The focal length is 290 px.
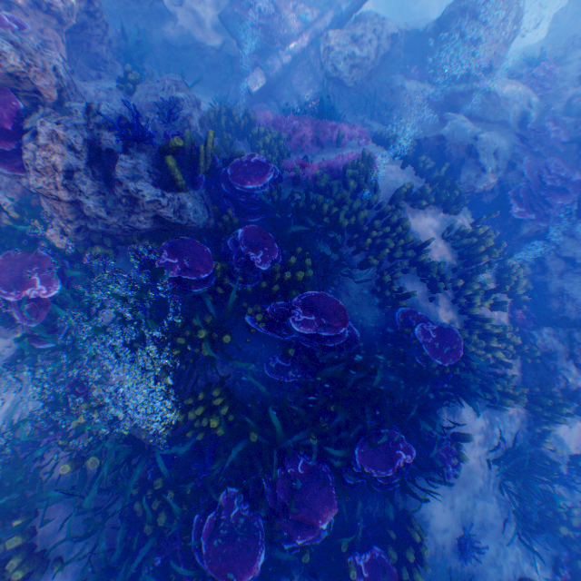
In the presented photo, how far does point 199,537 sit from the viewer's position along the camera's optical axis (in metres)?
4.43

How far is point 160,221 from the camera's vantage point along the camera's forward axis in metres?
4.84

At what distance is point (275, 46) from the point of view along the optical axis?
35.6ft

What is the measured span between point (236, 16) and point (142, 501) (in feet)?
48.1

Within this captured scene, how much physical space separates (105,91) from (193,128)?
3.07m

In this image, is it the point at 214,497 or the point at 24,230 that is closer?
the point at 214,497

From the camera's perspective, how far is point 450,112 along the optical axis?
10.9 m

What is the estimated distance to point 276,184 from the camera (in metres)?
6.28

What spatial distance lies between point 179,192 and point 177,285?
1.51 meters

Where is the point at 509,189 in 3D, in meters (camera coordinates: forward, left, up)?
(9.07, -6.85, 3.16)

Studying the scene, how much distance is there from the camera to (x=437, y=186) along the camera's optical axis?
28.1ft

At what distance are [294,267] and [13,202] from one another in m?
5.48

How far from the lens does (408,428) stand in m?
6.04

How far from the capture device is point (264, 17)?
10320mm

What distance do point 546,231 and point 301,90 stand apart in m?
10.2

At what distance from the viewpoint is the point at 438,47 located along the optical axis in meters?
11.3

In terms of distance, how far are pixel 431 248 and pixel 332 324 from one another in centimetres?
449

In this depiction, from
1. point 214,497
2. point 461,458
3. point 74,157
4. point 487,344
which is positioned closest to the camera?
point 74,157

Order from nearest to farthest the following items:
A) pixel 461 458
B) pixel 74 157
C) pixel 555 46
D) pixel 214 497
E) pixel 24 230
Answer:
1. pixel 74 157
2. pixel 214 497
3. pixel 24 230
4. pixel 461 458
5. pixel 555 46

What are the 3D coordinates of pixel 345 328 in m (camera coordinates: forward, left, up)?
(5.05, -0.95, -0.65)

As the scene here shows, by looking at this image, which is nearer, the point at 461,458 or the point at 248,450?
the point at 248,450

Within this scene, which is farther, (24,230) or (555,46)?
(555,46)

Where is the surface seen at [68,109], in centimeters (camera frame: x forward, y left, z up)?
(416, 318, 260)
